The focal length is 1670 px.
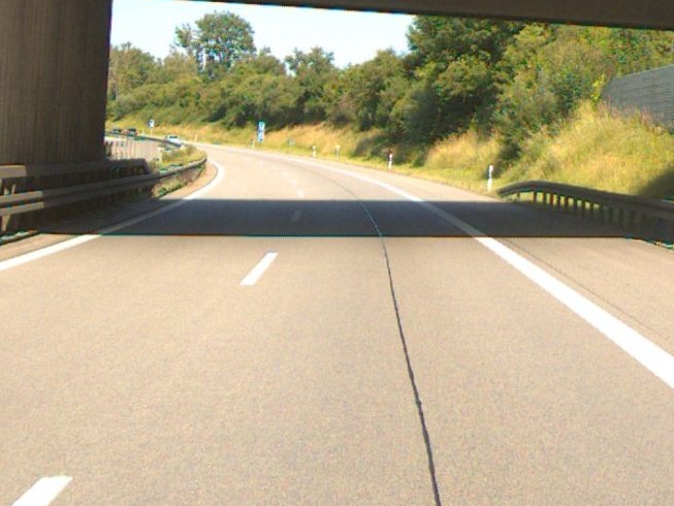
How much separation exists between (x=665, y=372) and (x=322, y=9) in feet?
106

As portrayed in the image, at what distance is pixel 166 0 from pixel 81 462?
3570 cm

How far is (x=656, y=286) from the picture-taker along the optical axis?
63.9 feet

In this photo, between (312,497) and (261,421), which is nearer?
(312,497)

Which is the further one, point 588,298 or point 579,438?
point 588,298

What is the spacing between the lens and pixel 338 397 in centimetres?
1076

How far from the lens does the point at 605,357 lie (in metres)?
12.7

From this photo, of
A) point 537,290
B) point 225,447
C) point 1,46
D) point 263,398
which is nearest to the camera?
point 225,447

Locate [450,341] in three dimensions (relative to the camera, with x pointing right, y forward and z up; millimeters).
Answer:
(951, 13905, -701)

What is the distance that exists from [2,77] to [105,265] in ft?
25.0

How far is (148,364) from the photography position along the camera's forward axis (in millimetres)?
12446

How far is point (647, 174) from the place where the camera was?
52.1 m

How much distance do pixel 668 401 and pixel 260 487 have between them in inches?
144

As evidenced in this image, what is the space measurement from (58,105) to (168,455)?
29.1 m

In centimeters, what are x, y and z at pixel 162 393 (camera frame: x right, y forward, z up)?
(-111, 1089, -86)

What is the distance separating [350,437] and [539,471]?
4.43ft

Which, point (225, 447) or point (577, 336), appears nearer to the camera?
point (225, 447)

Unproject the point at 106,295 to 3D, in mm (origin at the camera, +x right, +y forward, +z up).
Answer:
(-2506, 18478, -433)

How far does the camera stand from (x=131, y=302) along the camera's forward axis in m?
17.5

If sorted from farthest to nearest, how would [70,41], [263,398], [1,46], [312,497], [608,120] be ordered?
[608,120] → [70,41] → [1,46] → [263,398] → [312,497]

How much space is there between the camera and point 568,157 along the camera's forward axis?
68998 mm

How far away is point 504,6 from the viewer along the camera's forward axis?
1544 inches

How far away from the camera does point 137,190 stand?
1905 inches
